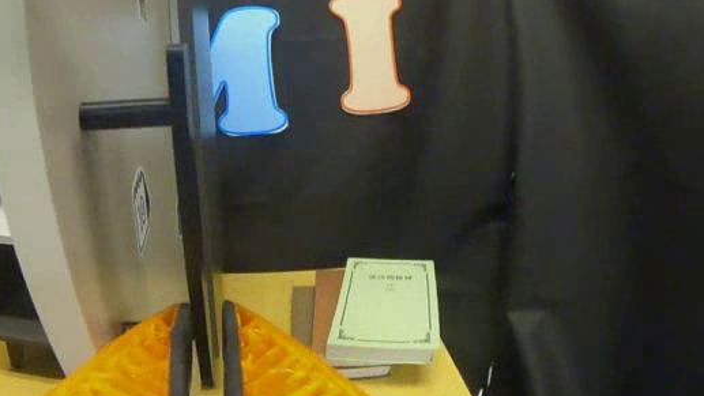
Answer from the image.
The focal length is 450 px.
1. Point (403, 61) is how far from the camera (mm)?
943mm.
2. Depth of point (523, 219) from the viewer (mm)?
912mm.
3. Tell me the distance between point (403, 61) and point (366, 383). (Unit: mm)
743mm.
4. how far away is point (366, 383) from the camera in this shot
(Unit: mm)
687mm.
